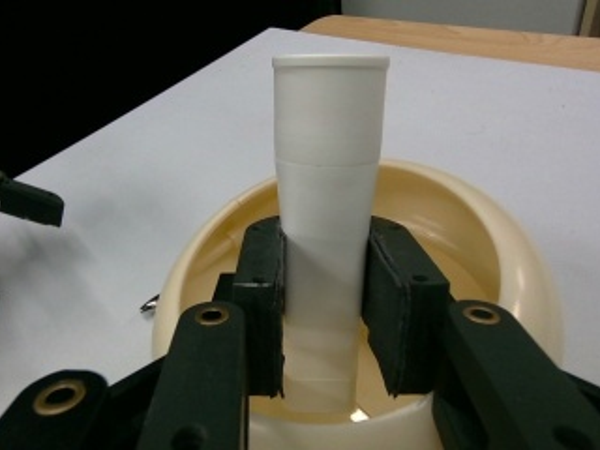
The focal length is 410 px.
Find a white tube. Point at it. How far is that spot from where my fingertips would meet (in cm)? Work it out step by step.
Where the fingertips would meet: pixel (320, 248), depth ~ 11.2 cm
White tube: pixel (327, 179), depth ~ 8.3 cm
Ahead = object depth - fingertip depth = 8.3 - 11.2 = -2.9 cm
Right of the fingertips ~ -0.1 cm
Down from the fingertips ~ -1.6 cm
Total distance = sqrt(ahead**2 + right**2 + down**2) = sqrt((-2.9)**2 + (-0.1)**2 + (-1.6)**2) = 3.3 cm
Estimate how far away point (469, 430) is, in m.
0.064
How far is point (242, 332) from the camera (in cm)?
6.6
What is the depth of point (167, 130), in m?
0.400
